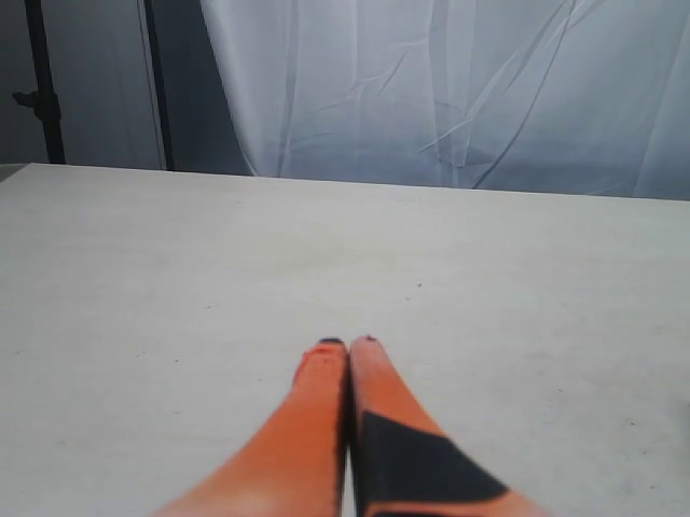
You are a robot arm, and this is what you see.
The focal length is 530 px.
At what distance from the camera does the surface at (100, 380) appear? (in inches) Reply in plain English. From where the picture was taken, the surface at (100, 380) is about 14.3 inches away.
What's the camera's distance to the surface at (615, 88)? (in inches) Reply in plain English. Along the camera's viewing axis, the surface at (615, 88) is 28.0 inches out.
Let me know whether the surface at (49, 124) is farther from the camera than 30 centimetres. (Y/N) Y
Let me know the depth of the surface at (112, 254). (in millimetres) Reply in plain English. The surface at (112, 254) lies at roughly 504 millimetres from the camera.
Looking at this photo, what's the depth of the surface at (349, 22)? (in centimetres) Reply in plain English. From the viewpoint of this photo, the surface at (349, 22) is 67.7 centimetres away.
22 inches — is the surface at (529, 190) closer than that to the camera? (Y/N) N
